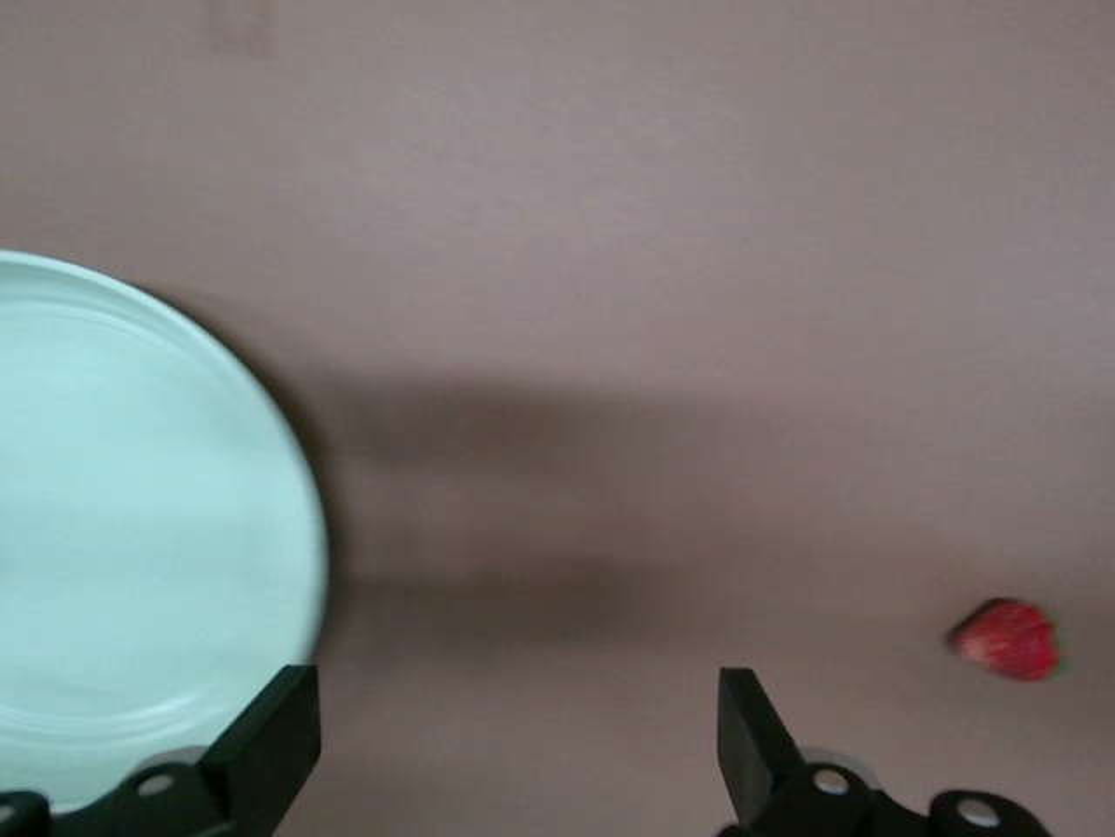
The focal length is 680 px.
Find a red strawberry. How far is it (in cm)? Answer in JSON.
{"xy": [1007, 635], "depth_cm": 27.1}
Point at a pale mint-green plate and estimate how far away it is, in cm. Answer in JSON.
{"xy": [164, 530], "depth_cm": 24.9}
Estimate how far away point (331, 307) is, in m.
0.24
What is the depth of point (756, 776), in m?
0.12
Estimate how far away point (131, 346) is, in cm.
23.6
